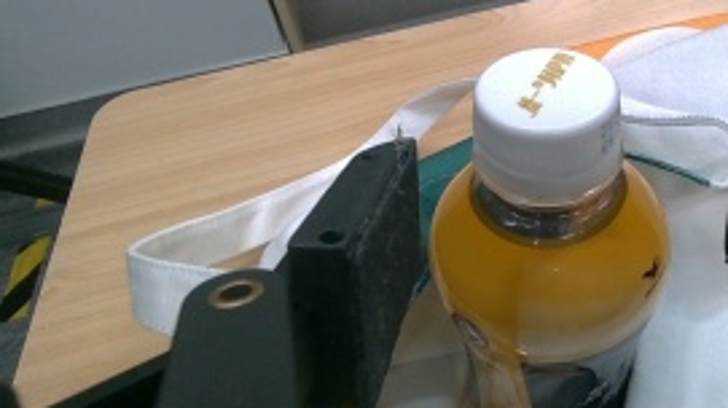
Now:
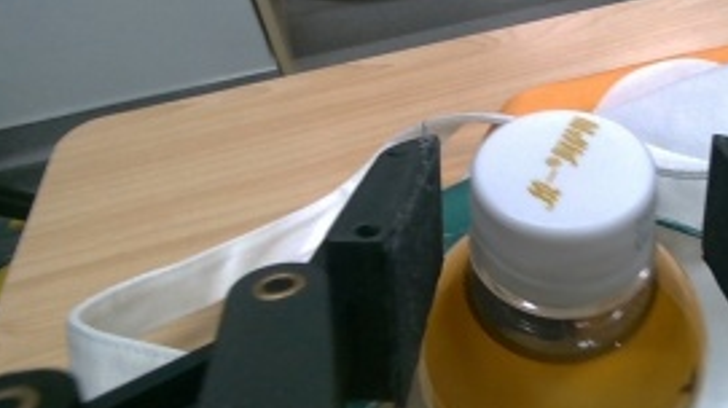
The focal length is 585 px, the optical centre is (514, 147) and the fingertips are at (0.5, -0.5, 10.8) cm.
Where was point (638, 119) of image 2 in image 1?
[628, 79]
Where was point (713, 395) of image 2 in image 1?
[688, 314]
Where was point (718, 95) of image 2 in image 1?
[700, 57]
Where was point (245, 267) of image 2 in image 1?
[272, 221]
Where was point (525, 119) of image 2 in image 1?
[518, 53]
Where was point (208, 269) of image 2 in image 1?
[241, 220]
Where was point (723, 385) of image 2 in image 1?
[698, 307]
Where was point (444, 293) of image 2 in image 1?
[449, 207]
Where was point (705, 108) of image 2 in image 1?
[688, 69]
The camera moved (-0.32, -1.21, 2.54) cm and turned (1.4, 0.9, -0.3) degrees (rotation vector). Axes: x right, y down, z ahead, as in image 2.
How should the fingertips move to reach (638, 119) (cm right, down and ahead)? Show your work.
In image 1: (628, 79)
Lens distortion: small
Corrected for the turn = (628, 79) rotated by (-1.4, -0.9, 0.3) degrees = (619, 94)
Shift in y = 94 - 119 = -25 px
Pixels from centre = 94 - 147 = -53 px
Depth = (focal length * move down - pixels from centre * move ahead) / shift = (585 * (-1.21) - (-53) * 2.54) / (-25) = (-707.85 - (-134.62)) / (-25) = -573.23 / (-25) = 22.9 cm
Right of the camera = (x - centre x) * depth / focal length = (638 - 514) * 22.9 / 585 = 4.9 cm
Down from the camera = (y - centre y) * depth / focal length = (119 - 147) * 22.9 / 585 = -1.1 cm
From the fingertips = (right, down, depth) - fingertips = (4.9, -1.1, 22.9) - (0.5, -0.5, 10.8) = (4.4, -0.6, 12.1) cm
Between the fingers? no
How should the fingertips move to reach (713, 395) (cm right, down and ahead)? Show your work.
In image 1: (688, 314)
Lens distortion: small
Corrected for the turn = (688, 314) rotated by (-1.4, -0.9, 0.3) degrees = (678, 330)
Shift in y = 330 - 395 = -65 px
Pixels from centre = 330 - 147 = 183 px
Depth = (focal length * move down - pixels from centre * move ahead) / shift = (585 * (-1.21) - 183 * 2.54) / (-65) = (-707.85 - 464.82) / (-65) = -1172.67 / (-65) = 18.0 cm
Right of the camera = (x - centre x) * depth / focal length = (713 - 514) * 18.0 / 585 = 6.1 cm
Down from the camera = (y - centre y) * depth / focal length = (395 - 147) * 18.0 / 585 = 7.6 cm
From the fingertips = (right, down, depth) - fingertips = (6.1, 7.6, 18.0) - (0.5, -0.5, 10.8) = (5.6, 8.1, 7.2) cm
Between the fingers? no
